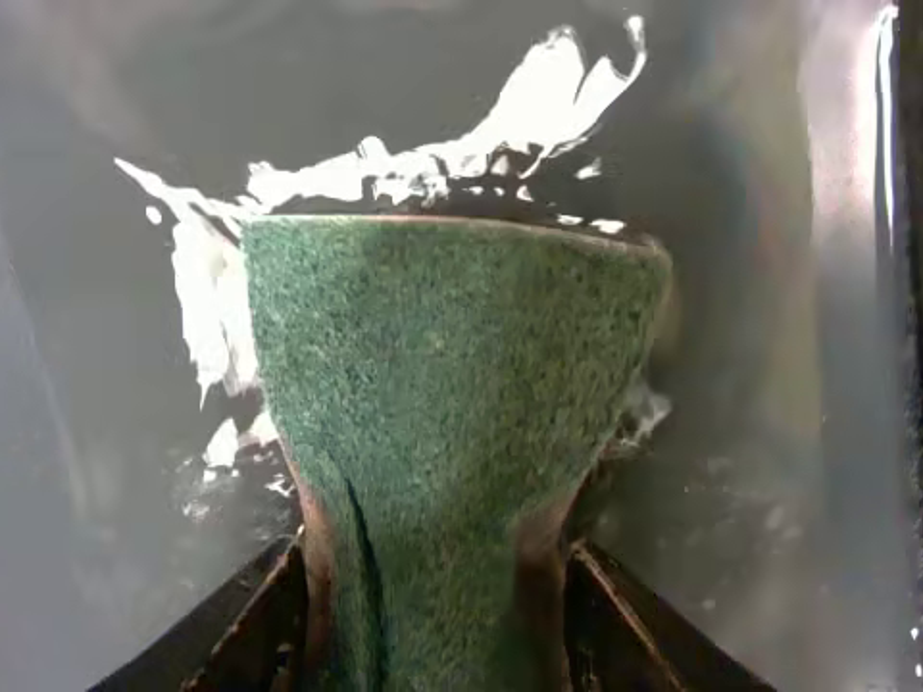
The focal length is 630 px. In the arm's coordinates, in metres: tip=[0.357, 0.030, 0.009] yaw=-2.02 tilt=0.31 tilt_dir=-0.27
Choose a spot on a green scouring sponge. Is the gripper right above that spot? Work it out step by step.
Green scouring sponge: pixel (439, 402)
Where the gripper would land: (431, 572)
Gap right in the picture ≈ 0.001 m
Gap up in the picture ≈ 0.030 m
Picture right, in the arm's axes = (cos(yaw), sin(yaw)) = (cos(-2.02), sin(-2.02)) = (-0.434, -0.901)
Picture up, in the arm's axes = (-sin(yaw), cos(yaw)) = (0.901, -0.434)
Move = gap right × picture right + gap up × picture up = 0.001 × (-0.434, -0.901) + 0.030 × (0.901, -0.434) = (0.027, -0.014) m
Goal = tip + move = (0.357, 0.030) + (0.027, -0.014) = (0.384, 0.016) m
Distance to move = √(0.027² + (-0.014)²) = 0.030 m
Lined up (within 0.02 m)? 0.030 ≥ 0.02, so no
